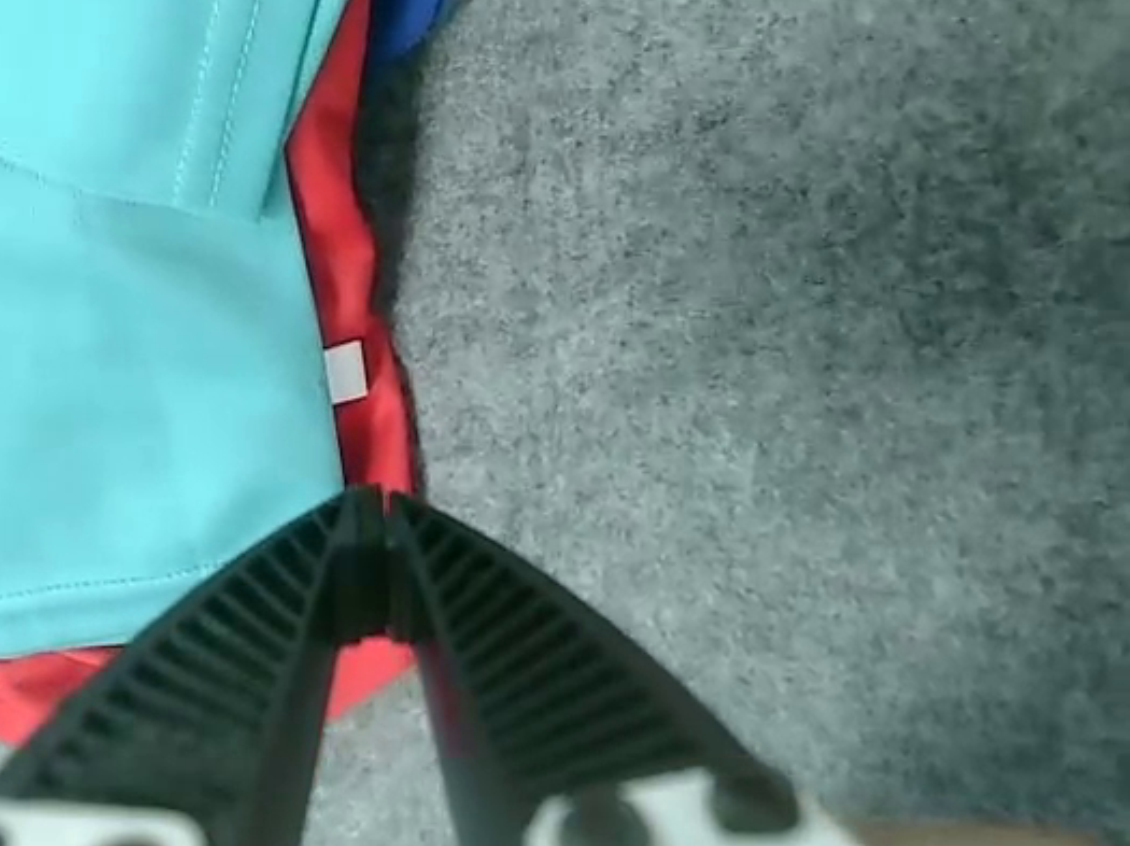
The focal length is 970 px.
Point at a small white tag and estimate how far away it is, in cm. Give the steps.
Location: (345, 360)
Endpoints: (343, 344), (350, 402)
Apparent span = sqrt((350 - 343)^2 + (402 - 344)^2) = 58 px
Physical span ≈ 1.4 cm
Depth = focal length * physical span / apparent span = 970 * 1.4 / 58 = 23.4 cm
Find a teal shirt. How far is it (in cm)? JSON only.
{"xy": [39, 52], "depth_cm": 18.2}
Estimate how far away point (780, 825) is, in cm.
7.3
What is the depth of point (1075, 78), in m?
0.20
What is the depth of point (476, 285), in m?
0.23
